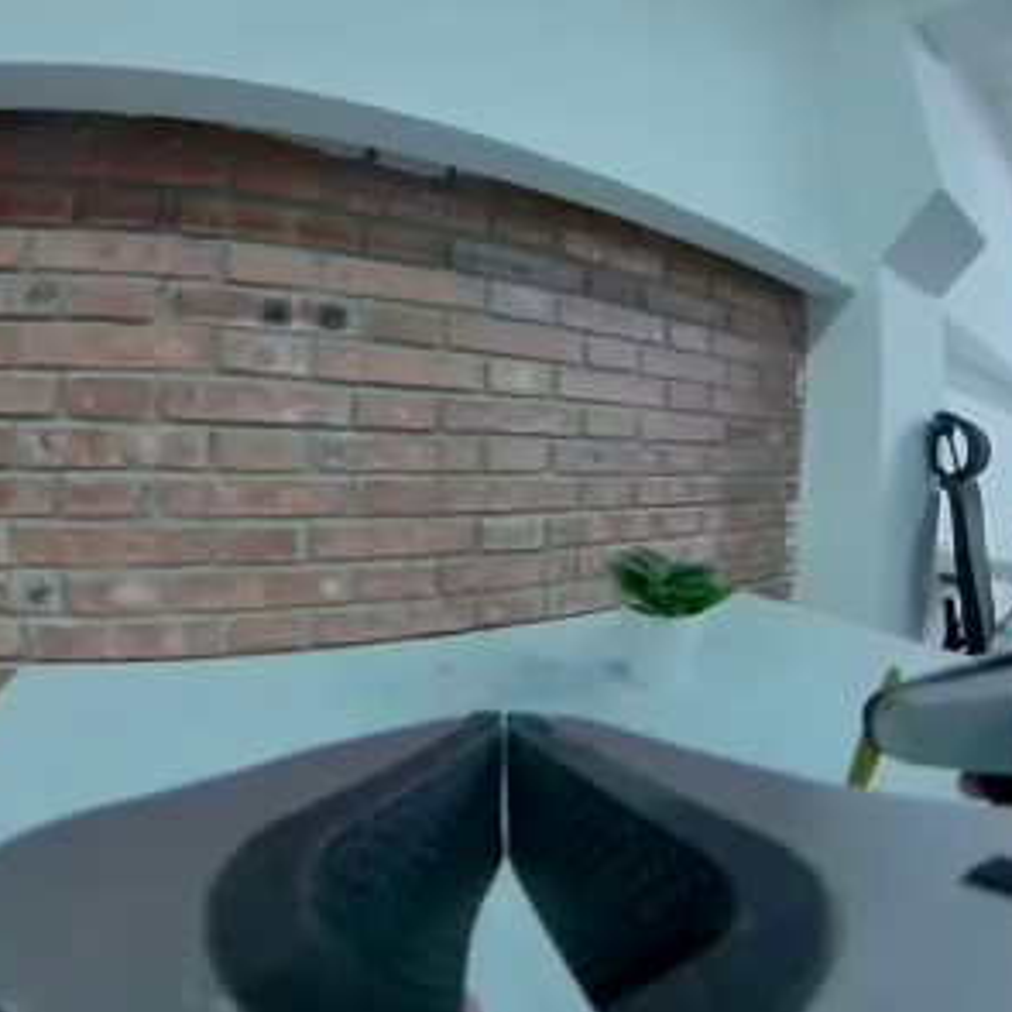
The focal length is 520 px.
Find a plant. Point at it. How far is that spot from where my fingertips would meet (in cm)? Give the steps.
Where the fingertips would meet: pixel (536, 707), depth ≈ 11.0 cm
Plant: pixel (653, 581), depth ≈ 58.7 cm
Ahead = object depth - fingertip depth = 58.7 - 11.0 = 47.7 cm
Right of the fingertips ≈ 17.1 cm
Down from the fingertips ≈ 7.9 cm
Distance = √(ahead² + right² + down²) = √(47.7² + 17.1² + 7.9²) = 51.3 cm
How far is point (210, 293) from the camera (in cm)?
56.2
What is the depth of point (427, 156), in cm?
61.3
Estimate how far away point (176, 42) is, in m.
0.40
